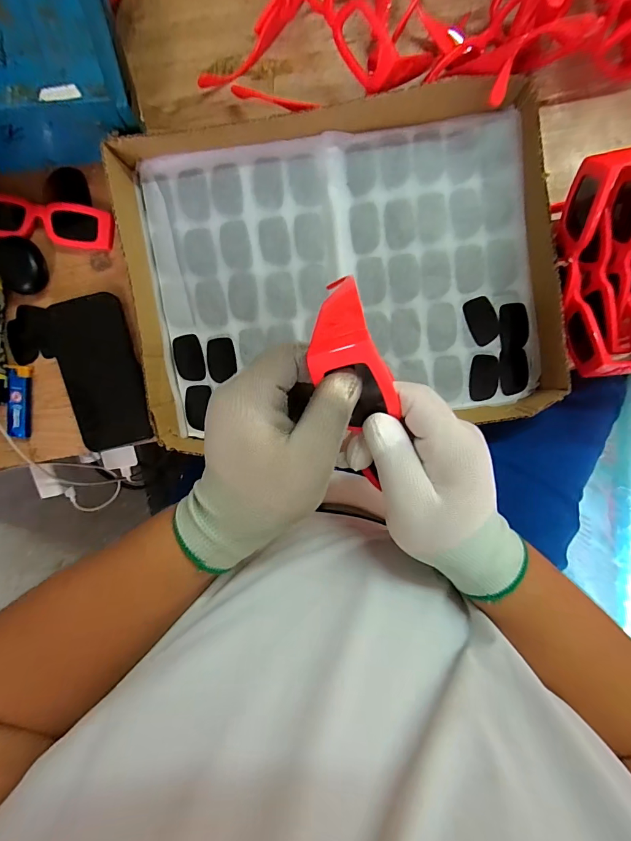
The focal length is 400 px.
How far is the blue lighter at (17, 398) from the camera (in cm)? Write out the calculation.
Edge pixels: (19, 366), (18, 440)
Physical size ≈ 8.3 cm
Apparent size = sqrt((19 - 18)^2 + (440 - 366)^2) = 74 px
Depth = focal length * physical size / apparent size = 400 * 8.3 / 74 = 44.9 cm
